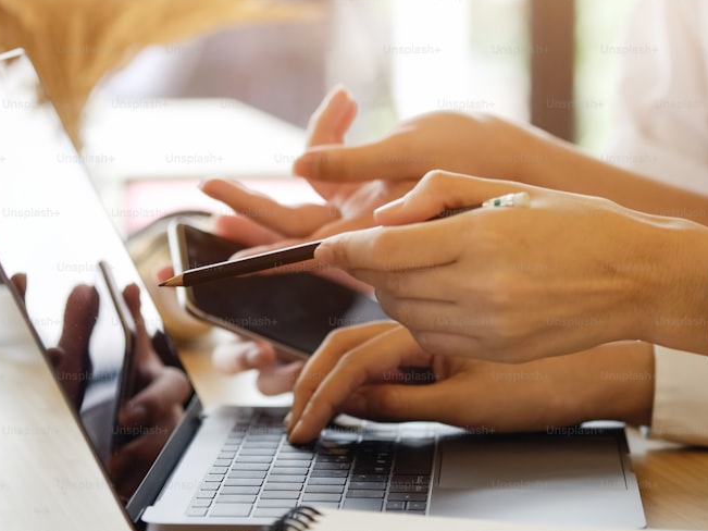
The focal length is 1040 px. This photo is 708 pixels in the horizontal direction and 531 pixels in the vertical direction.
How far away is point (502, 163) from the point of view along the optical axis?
40.5 inches

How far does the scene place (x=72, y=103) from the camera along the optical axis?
1.30m

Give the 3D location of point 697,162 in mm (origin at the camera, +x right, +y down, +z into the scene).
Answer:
(469, -140, 1396)

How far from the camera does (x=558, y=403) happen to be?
0.83 metres

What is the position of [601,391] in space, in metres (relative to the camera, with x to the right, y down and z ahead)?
(0.20, 0.10, 0.84)

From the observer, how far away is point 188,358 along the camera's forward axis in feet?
3.60

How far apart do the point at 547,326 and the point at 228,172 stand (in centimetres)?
146

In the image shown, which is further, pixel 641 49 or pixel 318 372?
pixel 641 49

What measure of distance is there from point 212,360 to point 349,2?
241 centimetres

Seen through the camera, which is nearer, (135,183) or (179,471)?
(179,471)

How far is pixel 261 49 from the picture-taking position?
3.49 metres

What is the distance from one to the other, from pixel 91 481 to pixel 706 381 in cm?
49

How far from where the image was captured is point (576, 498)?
701 millimetres

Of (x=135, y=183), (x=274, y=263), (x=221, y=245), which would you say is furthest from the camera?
(x=135, y=183)

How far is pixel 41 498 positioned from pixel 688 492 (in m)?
0.47

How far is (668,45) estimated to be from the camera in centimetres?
139

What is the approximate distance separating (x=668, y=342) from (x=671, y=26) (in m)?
0.79

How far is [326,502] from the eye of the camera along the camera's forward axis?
2.31 ft

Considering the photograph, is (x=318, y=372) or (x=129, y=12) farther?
(x=129, y=12)

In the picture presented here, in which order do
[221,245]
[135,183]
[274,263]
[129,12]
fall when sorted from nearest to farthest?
1. [274,263]
2. [221,245]
3. [129,12]
4. [135,183]

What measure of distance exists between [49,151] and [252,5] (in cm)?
63

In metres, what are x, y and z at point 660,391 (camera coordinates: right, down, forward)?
(0.25, 0.10, 0.83)

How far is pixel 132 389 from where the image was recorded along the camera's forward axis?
80 centimetres
